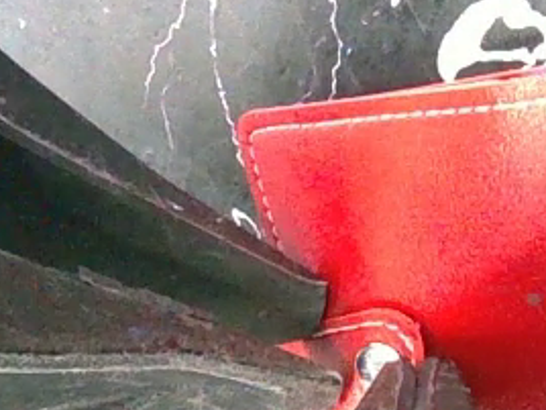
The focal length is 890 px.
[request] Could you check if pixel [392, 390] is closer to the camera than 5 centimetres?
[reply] no
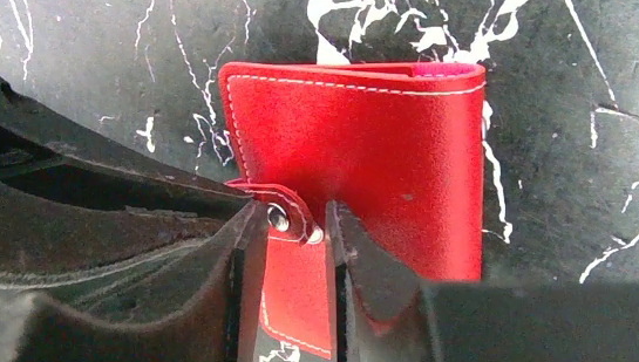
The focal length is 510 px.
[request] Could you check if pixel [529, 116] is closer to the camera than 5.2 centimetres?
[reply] no
